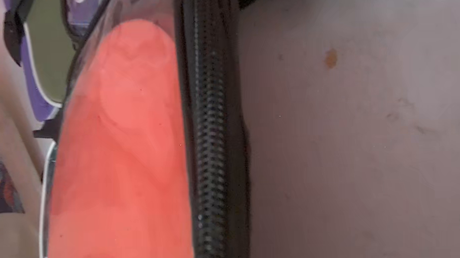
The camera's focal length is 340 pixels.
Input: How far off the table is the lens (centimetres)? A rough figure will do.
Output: The camera is at 15 cm.
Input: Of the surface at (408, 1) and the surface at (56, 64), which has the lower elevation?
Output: The surface at (408, 1) is lower.
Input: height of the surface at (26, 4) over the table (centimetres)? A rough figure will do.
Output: It's 4 cm up.
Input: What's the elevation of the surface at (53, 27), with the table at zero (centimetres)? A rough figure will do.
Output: Its height is 3 cm.
